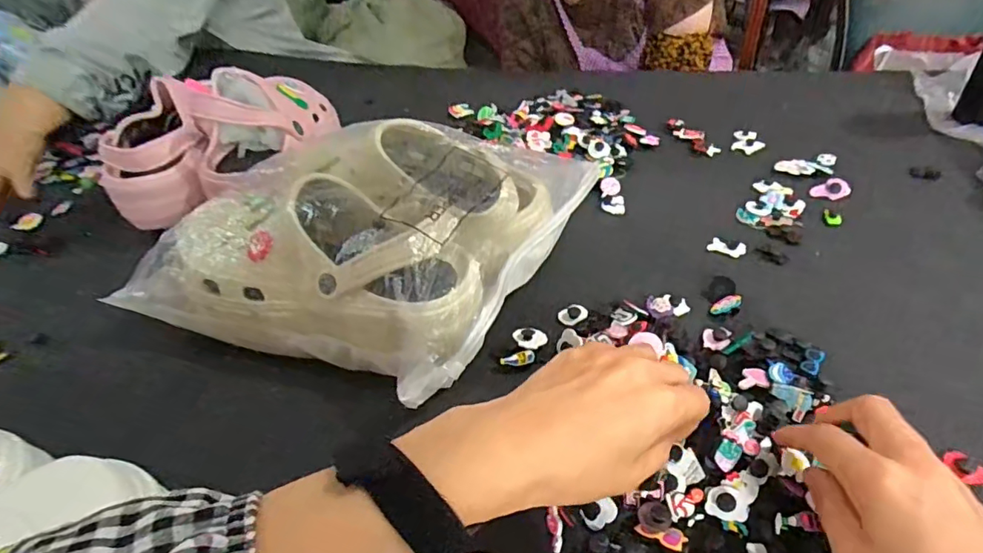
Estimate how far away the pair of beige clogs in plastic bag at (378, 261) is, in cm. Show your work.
Edge pixels: (104, 300), (595, 168)
Actual size: about 45.0 cm
Size in pixels = sqrt((595 - 104)^2 + (300 - 168)^2) = 508 px
Focal length: about 540 px
Depth = focal length * actual size / size in pixels = 540 * 45.0 / 508 = 47.8 cm
